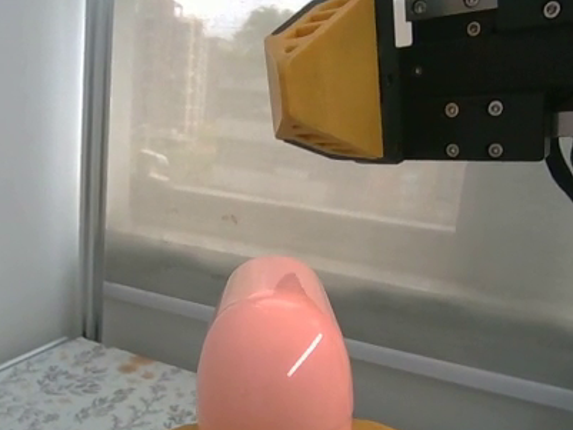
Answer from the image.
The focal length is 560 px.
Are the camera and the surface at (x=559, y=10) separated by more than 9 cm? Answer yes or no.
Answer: yes
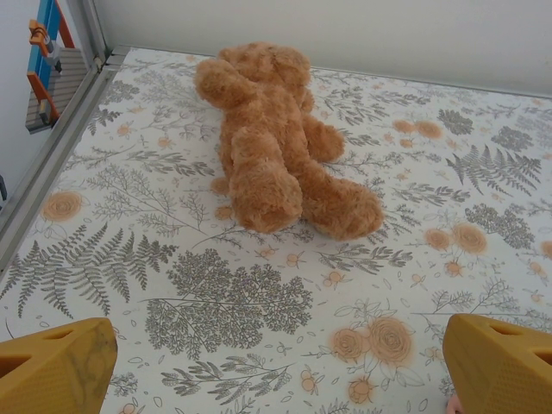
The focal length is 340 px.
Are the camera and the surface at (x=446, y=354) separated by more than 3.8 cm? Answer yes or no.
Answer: yes
